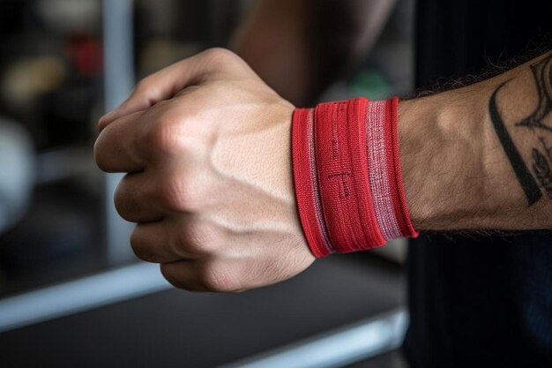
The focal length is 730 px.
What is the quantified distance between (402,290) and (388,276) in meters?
0.10

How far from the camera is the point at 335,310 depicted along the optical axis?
217 cm

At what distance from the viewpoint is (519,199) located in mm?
585

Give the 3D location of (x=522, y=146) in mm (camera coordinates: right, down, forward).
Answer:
(194, -29, 575)

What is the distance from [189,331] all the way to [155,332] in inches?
3.6

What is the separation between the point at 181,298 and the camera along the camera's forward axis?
219cm

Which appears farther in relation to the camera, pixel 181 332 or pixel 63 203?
pixel 63 203

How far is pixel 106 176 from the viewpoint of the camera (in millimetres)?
2510

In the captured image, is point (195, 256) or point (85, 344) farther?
point (85, 344)

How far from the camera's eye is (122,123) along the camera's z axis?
651mm

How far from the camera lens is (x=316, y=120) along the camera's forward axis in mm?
626

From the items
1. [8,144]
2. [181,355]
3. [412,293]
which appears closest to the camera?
[412,293]

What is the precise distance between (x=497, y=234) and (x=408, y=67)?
6.50ft

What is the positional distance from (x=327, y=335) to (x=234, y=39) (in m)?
1.15

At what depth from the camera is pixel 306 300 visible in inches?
85.8

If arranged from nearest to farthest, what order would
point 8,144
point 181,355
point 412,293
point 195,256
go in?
point 195,256 → point 412,293 → point 181,355 → point 8,144

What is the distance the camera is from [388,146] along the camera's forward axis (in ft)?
1.98

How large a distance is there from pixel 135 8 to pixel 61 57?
13.2 inches

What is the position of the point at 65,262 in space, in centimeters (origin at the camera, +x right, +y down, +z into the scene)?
(-72, 27, 249)

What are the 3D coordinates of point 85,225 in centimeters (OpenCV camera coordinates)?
(-68, 15, 261)

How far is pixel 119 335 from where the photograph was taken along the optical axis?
77.5 inches

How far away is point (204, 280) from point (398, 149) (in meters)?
0.20
